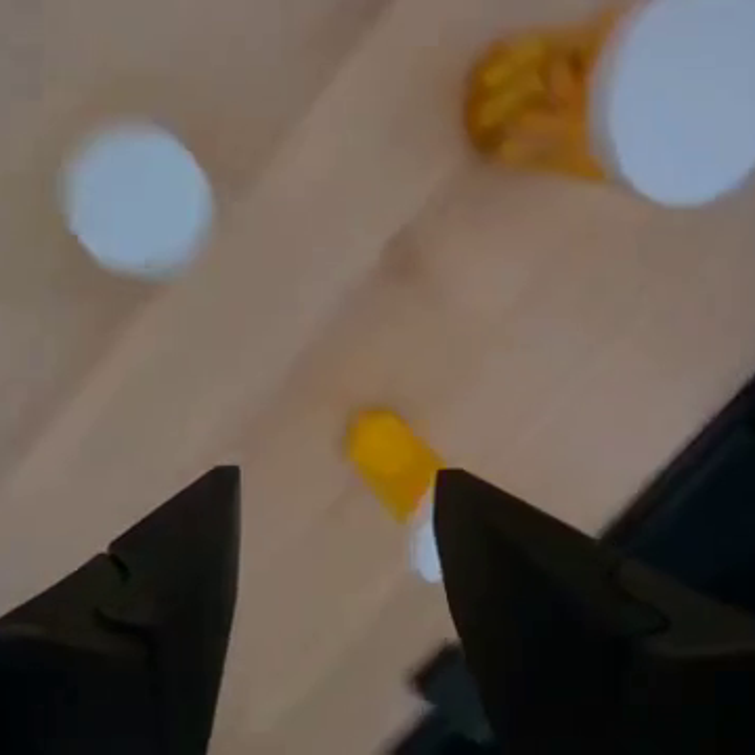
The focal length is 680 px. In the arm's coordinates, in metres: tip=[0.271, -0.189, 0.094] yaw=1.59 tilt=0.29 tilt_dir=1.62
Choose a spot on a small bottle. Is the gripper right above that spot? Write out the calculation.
Small bottle: pixel (391, 462)
Where the gripper would land: (213, 329)
Error right in the image ~ 0.049 m
Error up in the image ~ -0.040 m
Image right, in the arm's axes = (cos(yaw), sin(yaw)) = (cos(1.59), sin(1.59)) = (-0.019, 1.000)
Image up, in the arm's axes = (-sin(yaw), cos(yaw)) = (-1.000, -0.019)
Move = error right * image right + error up * image up = 0.049 * (-0.019, 1.000) + (-0.040) * (-1.000, -0.019) = (0.039, 0.050) m
New position = tip + move = (0.271, -0.189) + (0.039, 0.050) = (0.310, -0.139) m
Distance to move = sqrt(0.039**2 + 0.050**2) = 0.063 m
Lined up (within 0.02 m)? 0.063 >= 0.02, so no
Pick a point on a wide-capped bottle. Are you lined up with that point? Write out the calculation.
Wide-capped bottle: pixel (682, 95)
Where the gripper would land: (213, 329)
Error right in the image ~ 0.088 m
Error up in the image ~ 0.064 m
Image right, in the arm's axes = (cos(yaw), sin(yaw)) = (cos(1.59), sin(1.59)) = (-0.019, 1.000)
Image up, in the arm's axes = (-sin(yaw), cos(yaw)) = (-1.000, -0.019)
Move = error right * image right + error up * image up = 0.088 * (-0.019, 1.000) + 0.064 * (-1.000, -0.019) = (-0.066, 0.087) m
New position = tip + move = (0.271, -0.189) + (-0.066, 0.087) = (0.205, -0.102) m
Distance to move = sqrt((-0.066)**2 + 0.087**2) = 0.109 m
Lined up (within 0.02 m)? 0.109 >= 0.02, so no
